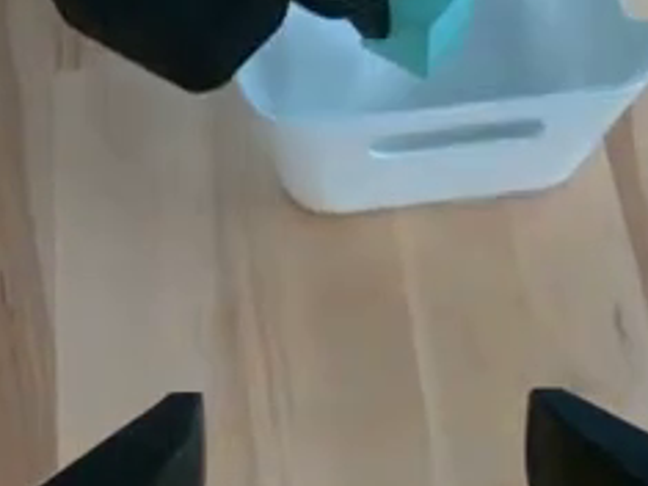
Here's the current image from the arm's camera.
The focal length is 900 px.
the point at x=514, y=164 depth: 328mm.
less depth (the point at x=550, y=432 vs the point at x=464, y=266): The point at x=550, y=432.
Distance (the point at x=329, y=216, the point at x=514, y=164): 75mm.
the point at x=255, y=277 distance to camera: 347mm.
